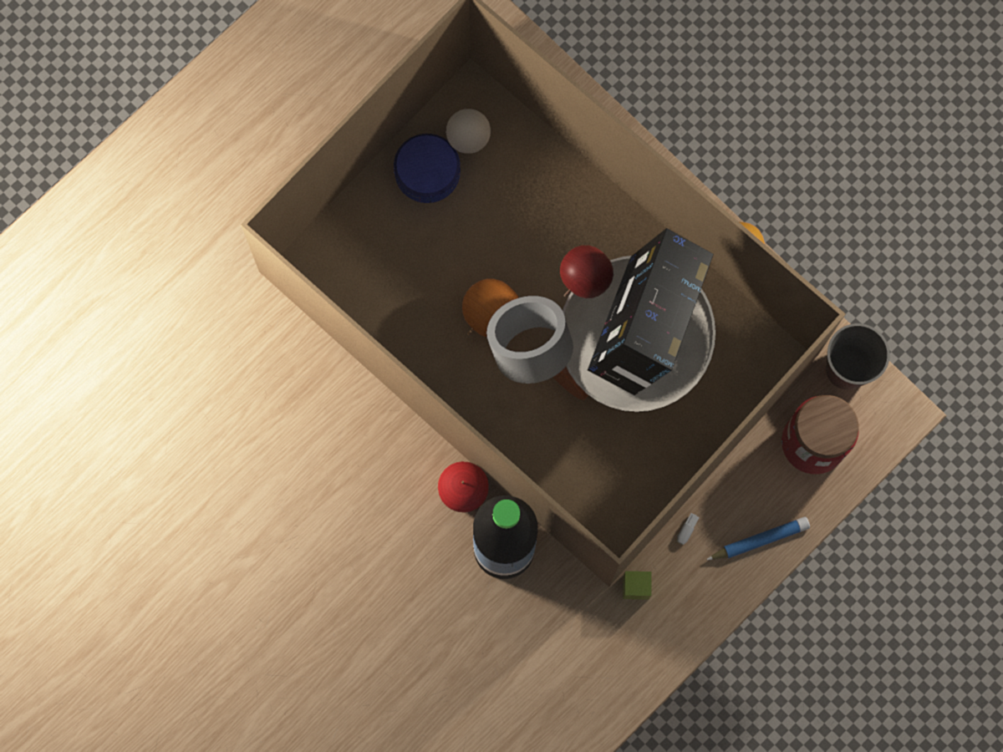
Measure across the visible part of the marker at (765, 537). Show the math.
Real size ≈ 13.4 cm
Edge pixels: (707, 559), (808, 522)
Size in pixels = √((808 − 707)² + (559 − 522)²) = 108 px
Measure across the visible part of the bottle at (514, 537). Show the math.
Real size ≈ 7.4 cm
Edge pixels: (473, 537), (537, 537)
Size in pixels = 537 − 473 = 64 px
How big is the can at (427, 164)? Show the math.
Real size ≈ 8.9 cm
Edge pixels: (427, 134), (427, 202)
Size in pixels = 202 − 134 = 68 px
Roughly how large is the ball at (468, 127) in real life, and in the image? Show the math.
Real size ≈ 5.6 cm
Edge pixels: (468, 109), (468, 153)
Size in pixels = 153 − 109 = 44 px
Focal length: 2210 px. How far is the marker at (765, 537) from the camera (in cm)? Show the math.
Depth = focal length × real size / size in pixels = 2210 × 13.4 / 108 = 274.2 cm
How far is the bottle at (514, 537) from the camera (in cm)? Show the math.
Depth = focal length × real size / size in pixels = 2210 × 7.4 / 64 = 255.5 cm
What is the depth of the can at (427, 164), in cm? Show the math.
Depth = focal length × real size / size in pixels = 2210 × 8.9 / 68 = 289.2 cm
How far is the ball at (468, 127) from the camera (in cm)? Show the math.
Depth = focal length × real size / size in pixels = 2210 × 5.6 / 44 = 281.3 cm
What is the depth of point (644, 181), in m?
2.755
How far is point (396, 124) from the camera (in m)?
2.833
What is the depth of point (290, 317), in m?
2.817
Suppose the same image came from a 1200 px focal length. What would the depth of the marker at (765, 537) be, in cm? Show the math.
Depth = focal length × real size / size in pixels = 1200 × 13.4 / 108 = 148.9 cm
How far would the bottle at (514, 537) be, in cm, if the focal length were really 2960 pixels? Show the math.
Depth = focal length × real size / size in pixels = 2960 × 7.4 / 64 = 342.2 cm
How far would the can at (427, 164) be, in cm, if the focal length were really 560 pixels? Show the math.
Depth = focal length × real size / size in pixels = 560 × 8.9 / 68 = 73.3 cm
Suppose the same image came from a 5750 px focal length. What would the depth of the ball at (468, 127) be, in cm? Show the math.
Depth = focal length × real size / size in pixels = 5750 × 5.6 / 44 = 731.8 cm
